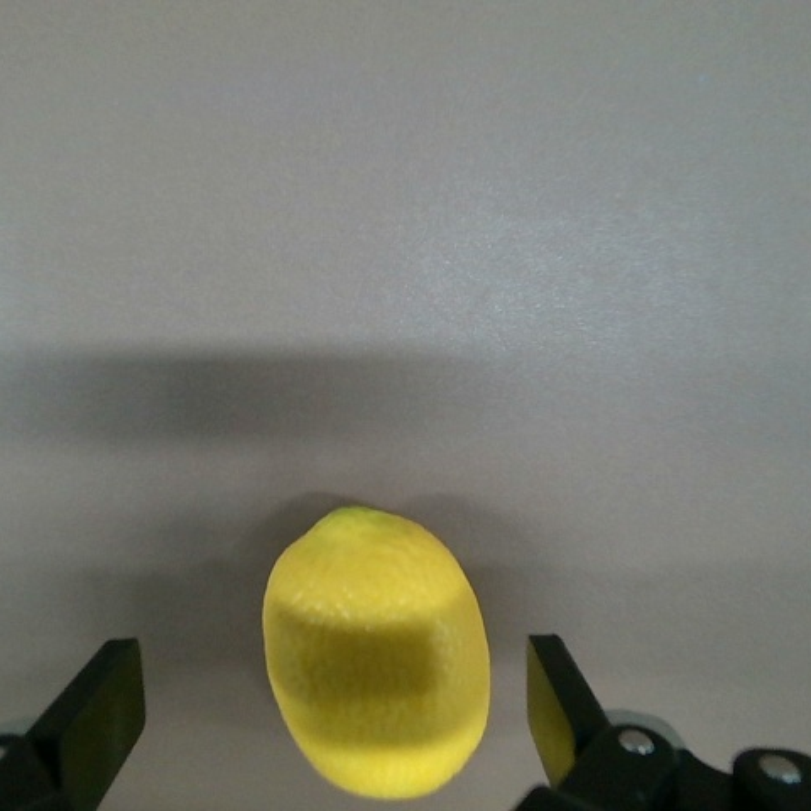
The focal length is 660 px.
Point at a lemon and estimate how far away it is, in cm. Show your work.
Location: (372, 625)
Edges: (267, 668), (485, 637)
Apparent size = sqrt((485 - 267)^2 + (668 - 637)^2) = 220 px
Real size ≈ 6.1 cm
Distance = focal length * real size / apparent size = 660 * 6.1 / 220 = 18.3 cm
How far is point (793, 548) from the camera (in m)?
0.22
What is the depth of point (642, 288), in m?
0.21
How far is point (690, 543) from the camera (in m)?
0.22
